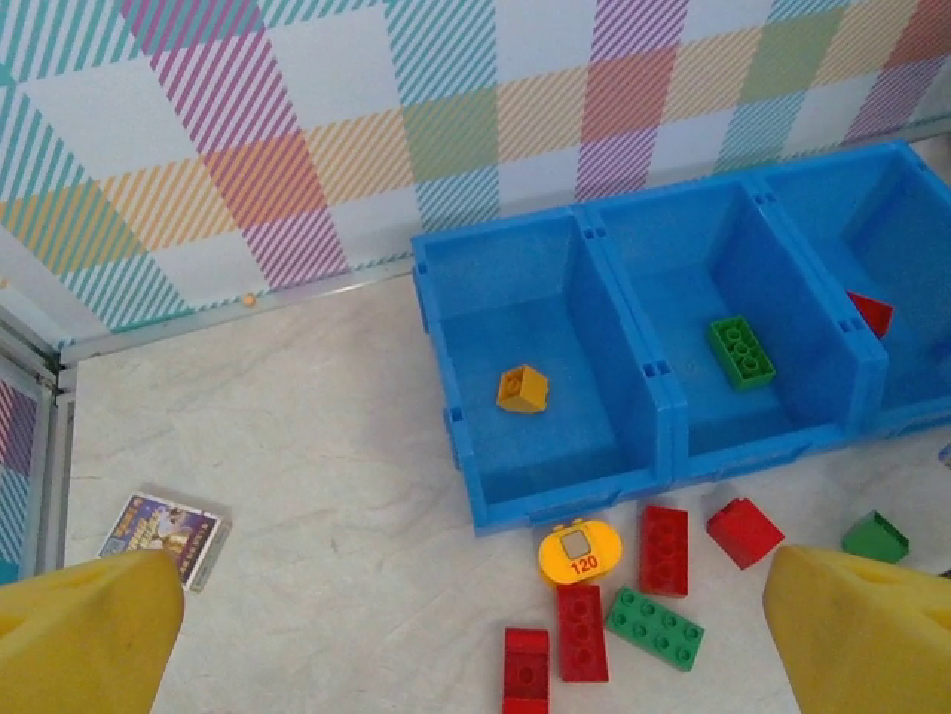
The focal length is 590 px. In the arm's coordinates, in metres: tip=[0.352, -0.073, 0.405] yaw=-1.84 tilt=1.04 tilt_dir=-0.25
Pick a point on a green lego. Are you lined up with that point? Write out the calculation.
Green lego: at (645, 624)
Spot straight below the gripper: (494, 704)
Error right in the picture: about 0.111 m
Error up in the picture: about 0.048 m
Picture right, in the arm's axes = (cos(yaw), sin(yaw)) = (cos(-1.84), sin(-1.84)) = (-0.266, -0.964)
Picture up, in the arm's axes = (-sin(yaw), cos(yaw)) = (0.964, -0.266)
Move = error right * picture right + error up * picture up = 0.111 * (-0.266, -0.964) + 0.048 * (0.964, -0.266) = (0.017, -0.120) m
Goal = tip + move = (0.352, -0.073) + (0.017, -0.120) = (0.369, -0.193) m
Distance to move = sqrt(0.017^2 + (-0.120)^2) = 0.121 m
Lined up (within 0.02 m)? 0.121 >= 0.02, so no
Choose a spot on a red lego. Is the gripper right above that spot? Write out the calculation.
Red lego: at (583, 655)
Spot straight below the gripper: (494, 704)
Error right in the picture: about 0.065 m
Error up in the picture: about 0.029 m
Picture right, in the arm's axes = (cos(yaw), sin(yaw)) = (cos(-1.84), sin(-1.84)) = (-0.266, -0.964)
Picture up, in the arm's axes = (-sin(yaw), cos(yaw)) = (0.964, -0.266)
Move = error right * picture right + error up * picture up = 0.065 * (-0.266, -0.964) + 0.029 * (0.964, -0.266) = (0.011, -0.070) m
Goal = tip + move = (0.352, -0.073) + (0.011, -0.070) = (0.363, -0.143) m
Distance to move = sqrt(0.011^2 + (-0.070)^2) = 0.071 m
Lined up (within 0.02 m)? 0.071 >= 0.02, so no
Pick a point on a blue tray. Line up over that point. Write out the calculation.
Blue tray: at (602, 293)
Spot straight below the gripper: (494, 704)
Error right in the picture: about 0.098 m
Error up in the picture: about 0.282 m
Picture right, in the arm's axes = (cos(yaw), sin(yaw)) = (cos(-1.84), sin(-1.84)) = (-0.266, -0.964)
Picture up, in the arm's axes = (-sin(yaw), cos(yaw)) = (0.964, -0.266)
Move = error right * picture right + error up * picture up = 0.098 * (-0.266, -0.964) + 0.282 * (0.964, -0.266) = (0.246, -0.169) m
Goal = tip + move = (0.352, -0.073) + (0.246, -0.169) = (0.598, -0.242) m
Distance to move = sqrt(0.246^2 + (-0.169)^2) = 0.298 m
Lined up before the move (within 0.02 m)? 0.298 >= 0.02, so no
